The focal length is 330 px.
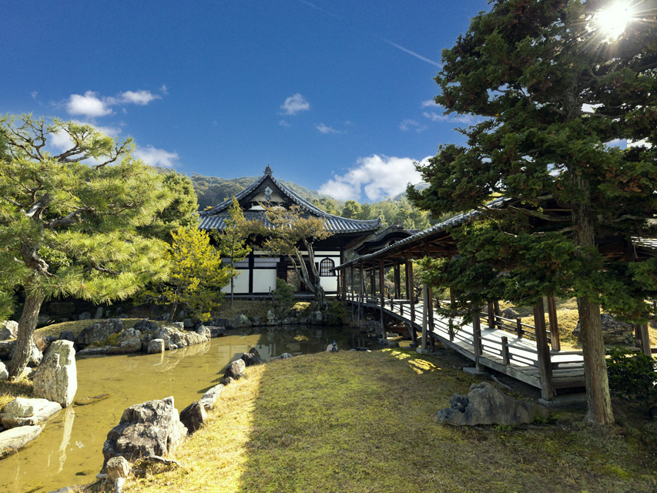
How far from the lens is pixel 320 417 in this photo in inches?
213

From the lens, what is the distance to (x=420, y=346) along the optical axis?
31.9 feet

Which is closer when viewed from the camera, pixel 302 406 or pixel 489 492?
pixel 489 492

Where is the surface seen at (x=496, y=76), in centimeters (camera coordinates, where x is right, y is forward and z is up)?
(226, 435, 228)

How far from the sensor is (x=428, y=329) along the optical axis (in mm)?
9444

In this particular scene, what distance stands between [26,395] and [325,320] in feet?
42.0

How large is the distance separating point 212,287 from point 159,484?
15762 millimetres

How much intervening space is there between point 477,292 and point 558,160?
1985 mm

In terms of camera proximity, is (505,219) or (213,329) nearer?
(505,219)

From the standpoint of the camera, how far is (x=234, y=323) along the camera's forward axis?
57.1 ft

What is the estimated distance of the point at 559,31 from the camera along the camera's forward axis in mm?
4242

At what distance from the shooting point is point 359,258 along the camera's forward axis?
50.6 feet

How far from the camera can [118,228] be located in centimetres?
749

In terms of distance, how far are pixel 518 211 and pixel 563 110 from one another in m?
1.52

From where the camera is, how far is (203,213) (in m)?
23.3

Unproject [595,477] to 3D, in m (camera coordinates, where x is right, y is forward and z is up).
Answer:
(2.85, 3.43, -2.47)

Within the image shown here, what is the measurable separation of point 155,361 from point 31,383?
151 inches

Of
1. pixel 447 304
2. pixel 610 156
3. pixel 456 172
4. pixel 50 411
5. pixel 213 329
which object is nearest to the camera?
pixel 610 156

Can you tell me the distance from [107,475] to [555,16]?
8129 mm

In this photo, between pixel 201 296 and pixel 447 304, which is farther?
pixel 201 296

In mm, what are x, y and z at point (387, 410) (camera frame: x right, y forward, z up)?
(1014, 5537, -2788)

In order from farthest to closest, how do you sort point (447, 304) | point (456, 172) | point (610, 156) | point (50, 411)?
1. point (50, 411)
2. point (447, 304)
3. point (456, 172)
4. point (610, 156)

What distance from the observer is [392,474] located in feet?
12.2
